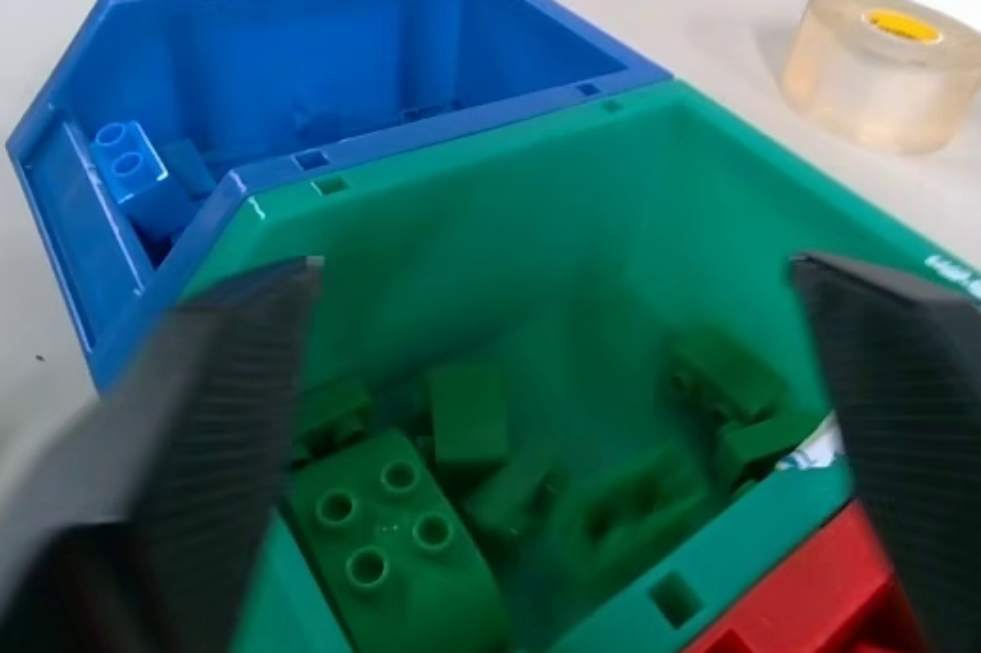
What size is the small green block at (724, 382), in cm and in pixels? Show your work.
True size ≈ 3.7 cm
Endpoints: (676, 341), (763, 416)
Apparent size = √((763 - 676)² + (416 - 341)²) = 115 px
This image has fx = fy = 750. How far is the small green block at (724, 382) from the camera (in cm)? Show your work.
Distance from the camera = focal length × true size / apparent size = 750 × 3.7 / 115 = 24.1 cm
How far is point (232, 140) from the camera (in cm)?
28.6
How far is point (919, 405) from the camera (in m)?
0.072
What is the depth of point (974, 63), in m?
0.398
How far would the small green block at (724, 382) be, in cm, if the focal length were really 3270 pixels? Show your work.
Distance from the camera = focal length × true size / apparent size = 3270 × 3.7 / 115 = 105.2 cm
